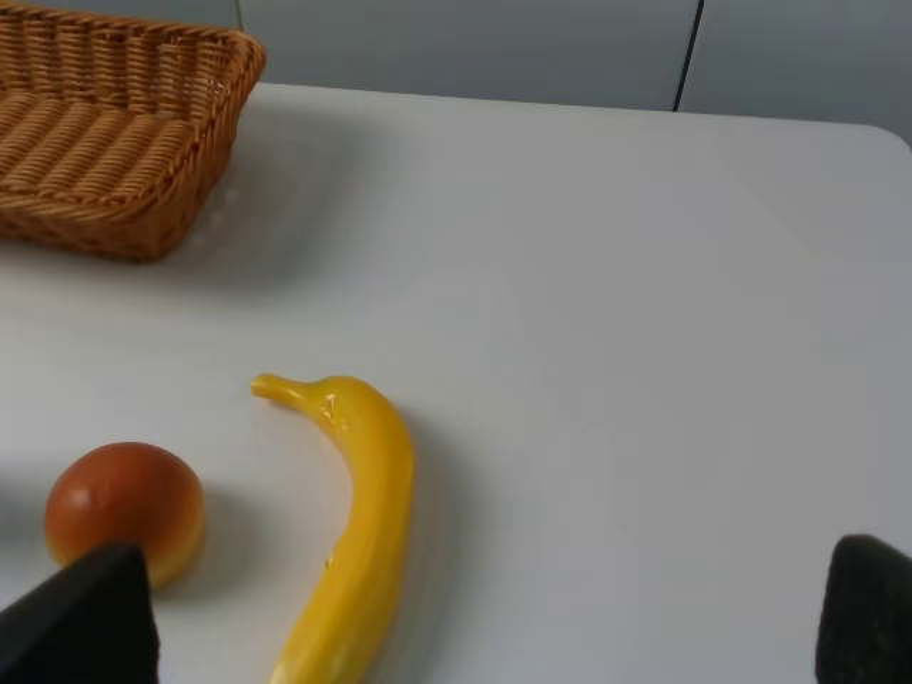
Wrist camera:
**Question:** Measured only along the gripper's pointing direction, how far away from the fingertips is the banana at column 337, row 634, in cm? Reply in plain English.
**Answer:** Ignoring sideways offset, the banana at column 337, row 634 is ahead of the fingertips along the approach axis by 17.3 centimeters.

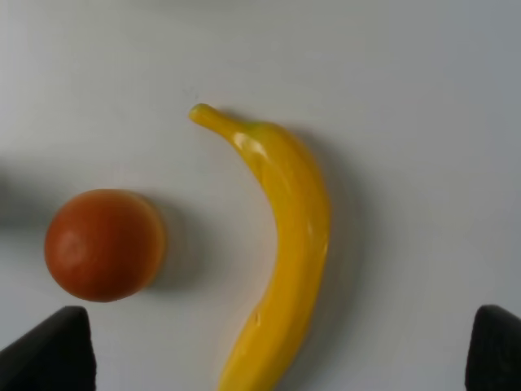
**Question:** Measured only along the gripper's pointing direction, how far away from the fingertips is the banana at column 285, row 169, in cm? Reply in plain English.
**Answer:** Ignoring sideways offset, the banana at column 285, row 169 is ahead of the fingertips along the approach axis by 15.0 centimeters.

